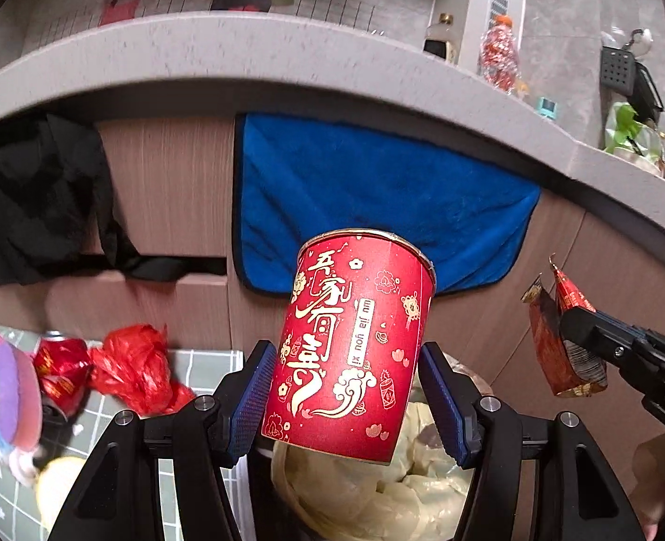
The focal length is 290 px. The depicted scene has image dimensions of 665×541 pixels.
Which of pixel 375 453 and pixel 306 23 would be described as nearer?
pixel 375 453

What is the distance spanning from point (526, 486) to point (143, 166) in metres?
0.66

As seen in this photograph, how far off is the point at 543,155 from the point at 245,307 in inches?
14.79

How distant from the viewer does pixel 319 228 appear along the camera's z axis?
0.25 meters

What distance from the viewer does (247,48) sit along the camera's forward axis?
0.499 feet

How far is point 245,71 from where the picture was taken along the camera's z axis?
0.16 meters

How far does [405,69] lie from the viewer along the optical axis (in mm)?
182

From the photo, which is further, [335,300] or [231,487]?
[231,487]

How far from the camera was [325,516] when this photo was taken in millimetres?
185

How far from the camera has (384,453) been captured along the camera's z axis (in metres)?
0.08

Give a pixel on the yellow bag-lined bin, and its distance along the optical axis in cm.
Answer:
(393, 507), 17.4 cm

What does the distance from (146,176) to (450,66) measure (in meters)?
0.27

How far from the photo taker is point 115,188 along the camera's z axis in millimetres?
195

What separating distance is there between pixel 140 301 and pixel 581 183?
21.58 inches

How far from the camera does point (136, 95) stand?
16.1cm

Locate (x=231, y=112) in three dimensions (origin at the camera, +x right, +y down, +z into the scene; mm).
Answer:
(-81, -124, 194)

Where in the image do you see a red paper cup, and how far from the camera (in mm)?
[353, 347], 91 mm

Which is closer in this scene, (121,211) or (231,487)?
(231,487)

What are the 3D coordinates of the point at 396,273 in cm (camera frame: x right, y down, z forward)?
(2.4, 0.1, 10.5)
